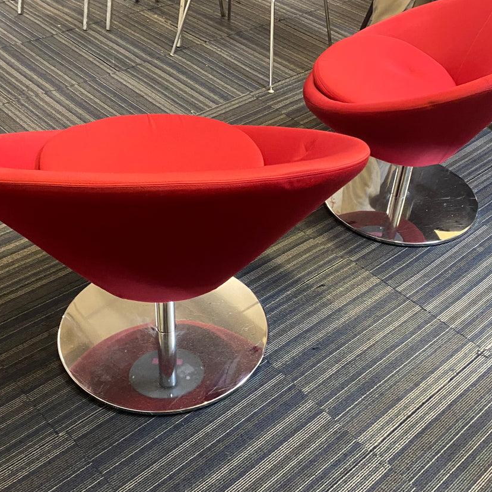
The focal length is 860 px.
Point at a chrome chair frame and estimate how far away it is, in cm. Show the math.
Pixel: (229, 2)
Edges: (181, 8), (330, 19)
Span in pixels = sqrt((330 - 181)^2 + (19 - 8)^2) = 149 px
Actual span: about 55.1 cm
Distance from the camera = focal length * actual span / span in pixels = 860 * 55.1 / 149 = 318.0 cm
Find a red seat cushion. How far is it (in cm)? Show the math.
Pixel: (151, 146)
Edges: (43, 148), (256, 144)
Span in pixels = sqrt((256 - 43)^2 + (148 - 144)^2) = 213 px
Actual span: about 43.7 cm
Distance from the camera = focal length * actual span / span in pixels = 860 * 43.7 / 213 = 176.4 cm
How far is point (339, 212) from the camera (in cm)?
248.9
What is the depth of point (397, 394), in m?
2.008
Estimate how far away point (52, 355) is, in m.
2.024
